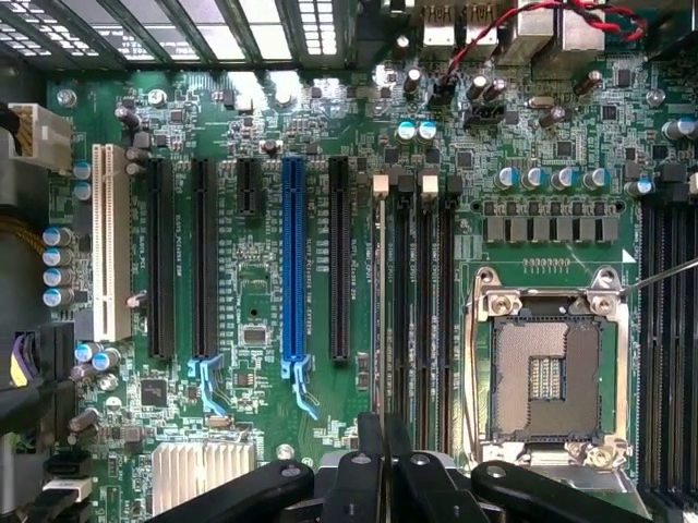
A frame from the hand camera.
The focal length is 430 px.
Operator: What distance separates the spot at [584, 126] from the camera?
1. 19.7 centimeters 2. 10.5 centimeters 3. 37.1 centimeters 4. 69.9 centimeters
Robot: 1
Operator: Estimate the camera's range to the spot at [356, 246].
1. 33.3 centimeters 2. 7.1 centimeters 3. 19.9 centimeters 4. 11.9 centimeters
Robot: 3
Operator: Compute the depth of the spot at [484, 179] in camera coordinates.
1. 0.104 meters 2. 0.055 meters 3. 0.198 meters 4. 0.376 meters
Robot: 3
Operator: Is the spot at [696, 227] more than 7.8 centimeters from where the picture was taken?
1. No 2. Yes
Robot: 2
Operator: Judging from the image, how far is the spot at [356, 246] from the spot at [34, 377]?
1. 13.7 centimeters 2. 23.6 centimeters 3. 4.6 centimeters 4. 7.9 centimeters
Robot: 1
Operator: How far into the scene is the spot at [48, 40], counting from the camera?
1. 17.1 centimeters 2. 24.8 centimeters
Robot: 1
